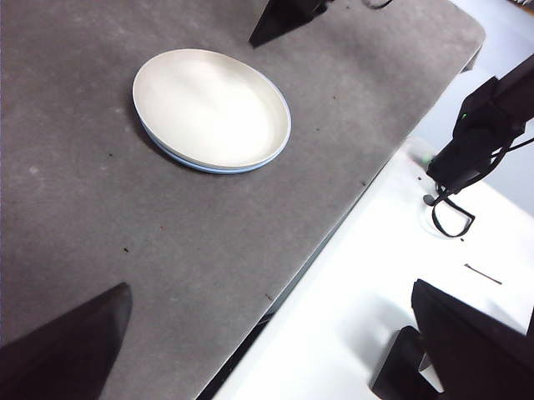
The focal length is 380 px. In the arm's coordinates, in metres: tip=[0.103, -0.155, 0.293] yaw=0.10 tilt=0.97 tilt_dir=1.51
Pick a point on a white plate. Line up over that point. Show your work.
White plate: at (214, 112)
Going straight down, the gripper lands at: (207, 397)
Offset right in the picture ≈ -0.025 m
Offset up in the picture ≈ 0.342 m
Picture right, in the arm's axes = (cos(yaw), sin(yaw)) = (cos(0.10), sin(0.10)) = (0.995, 0.100)
Picture up, in the arm's axes = (-sin(yaw), cos(yaw)) = (-0.100, 0.995)
Move = offset right · picture right + offset up · picture up = -0.025 · (0.995, 0.100) + 0.342 · (-0.100, 0.995) = (-0.059, 0.338) m
New position = tip + move = (0.103, -0.155) + (-0.059, 0.338) = (0.044, 0.183) m
Length of the move = √((-0.059)² + 0.338²) = 0.343 m
Lined up before the move (within 0.02 m)? 0.343 ≥ 0.02, so no
